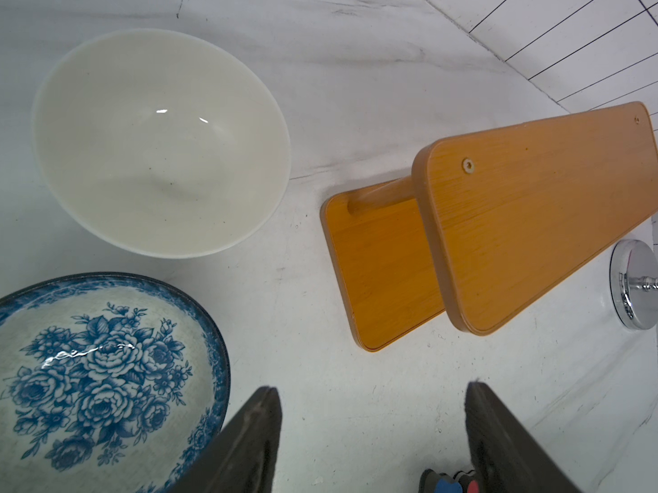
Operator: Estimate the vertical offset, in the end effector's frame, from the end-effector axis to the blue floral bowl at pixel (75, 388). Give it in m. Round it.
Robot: 0.07 metres down
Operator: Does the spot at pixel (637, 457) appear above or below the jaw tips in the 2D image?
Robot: below
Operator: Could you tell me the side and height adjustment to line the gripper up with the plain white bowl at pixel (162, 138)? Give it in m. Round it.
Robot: 0.14 metres to the left; 0.04 metres up
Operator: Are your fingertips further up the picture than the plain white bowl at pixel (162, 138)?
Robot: no
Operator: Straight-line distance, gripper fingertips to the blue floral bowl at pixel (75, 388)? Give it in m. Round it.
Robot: 0.18 metres
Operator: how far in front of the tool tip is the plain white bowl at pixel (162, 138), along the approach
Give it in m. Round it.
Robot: 0.15 metres
